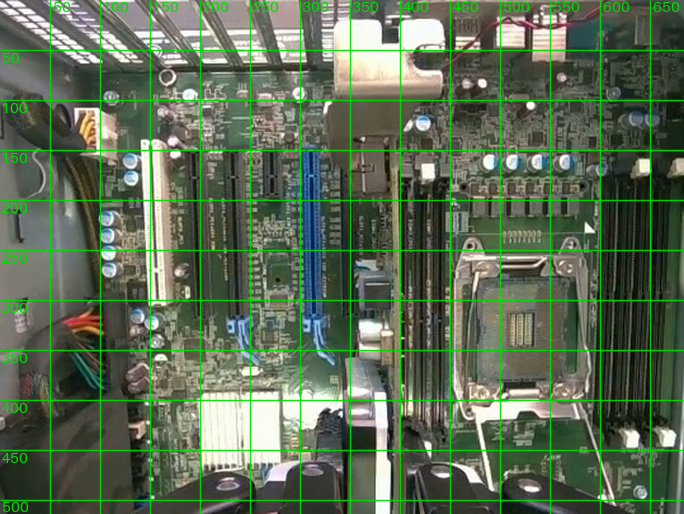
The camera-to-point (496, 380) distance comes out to 27.8 cm.
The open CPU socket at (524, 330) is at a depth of 27.8 cm.
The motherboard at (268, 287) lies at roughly 27.5 cm from the camera.
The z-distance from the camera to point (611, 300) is 27.8 cm.
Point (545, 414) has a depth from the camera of 27.0 cm.
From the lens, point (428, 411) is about 27.9 cm away.
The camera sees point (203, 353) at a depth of 27.5 cm.
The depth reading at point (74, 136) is 22.8 cm.
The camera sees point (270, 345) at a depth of 27.7 cm.
